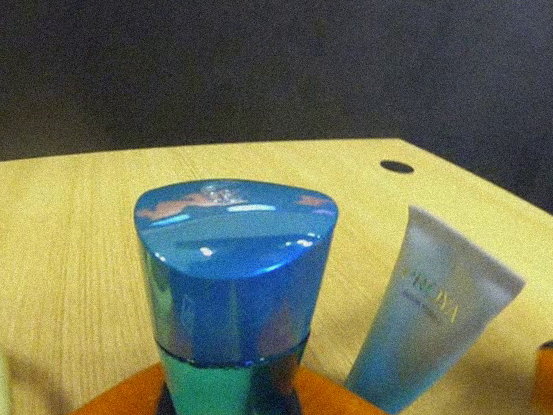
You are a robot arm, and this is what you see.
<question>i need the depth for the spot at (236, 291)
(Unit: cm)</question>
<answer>6.5 cm.</answer>
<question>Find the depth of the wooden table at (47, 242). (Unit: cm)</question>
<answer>27.0 cm.</answer>
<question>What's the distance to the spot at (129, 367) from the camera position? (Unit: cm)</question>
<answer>17.9 cm.</answer>
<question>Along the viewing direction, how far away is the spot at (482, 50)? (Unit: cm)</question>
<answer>63.2 cm.</answer>
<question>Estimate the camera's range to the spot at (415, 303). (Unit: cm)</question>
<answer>11.7 cm.</answer>
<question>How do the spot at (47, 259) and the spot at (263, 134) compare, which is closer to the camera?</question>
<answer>The spot at (47, 259).</answer>
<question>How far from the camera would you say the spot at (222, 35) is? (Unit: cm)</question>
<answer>43.3 cm.</answer>
